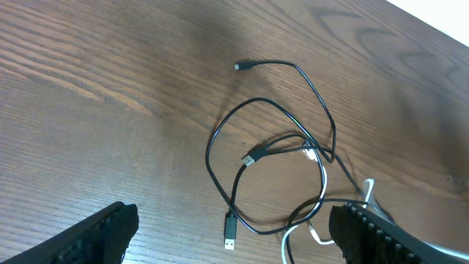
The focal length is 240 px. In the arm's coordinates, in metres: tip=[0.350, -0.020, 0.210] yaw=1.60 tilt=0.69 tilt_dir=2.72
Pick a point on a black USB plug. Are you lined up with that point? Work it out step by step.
Black USB plug: at (231, 220)
Going straight down, the gripper lands at: (176, 184)
Offset right in the picture ≈ 0.074 m
Offset up in the picture ≈ -0.047 m
Picture right, in the arm's axes = (cos(yaw), sin(yaw)) = (cos(1.60), sin(1.60)) = (-0.029, 1.000)
Picture up, in the arm's axes = (-sin(yaw), cos(yaw)) = (-1.000, -0.029)
Move = offset right * picture right + offset up * picture up = 0.074 * (-0.029, 1.000) + (-0.047) * (-1.000, -0.029) = (0.045, 0.075) m
New position = tip + move = (0.350, -0.020) + (0.045, 0.075) = (0.395, 0.055) m
Distance to move = sqrt(0.045^2 + 0.075^2) = 0.087 m
Lined up (within 0.02 m)? 0.087 >= 0.02, so no
